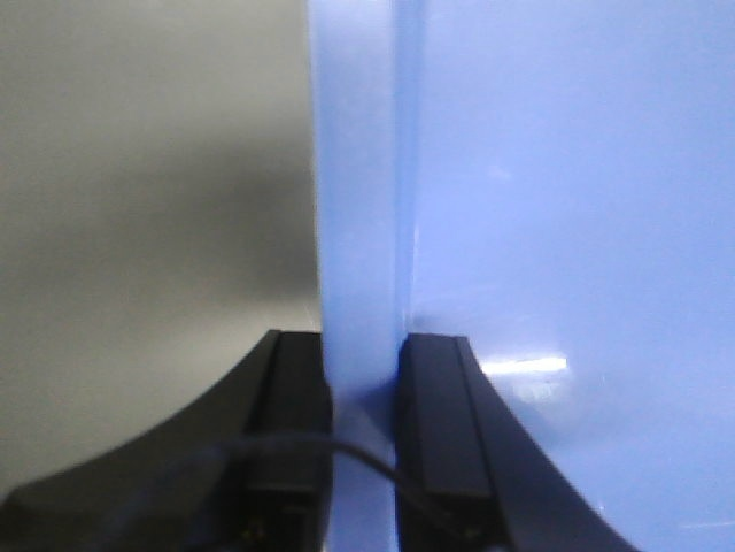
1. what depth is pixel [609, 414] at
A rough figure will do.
16 cm
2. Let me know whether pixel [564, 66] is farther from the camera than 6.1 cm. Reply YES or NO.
YES
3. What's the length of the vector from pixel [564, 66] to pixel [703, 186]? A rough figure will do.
5 cm
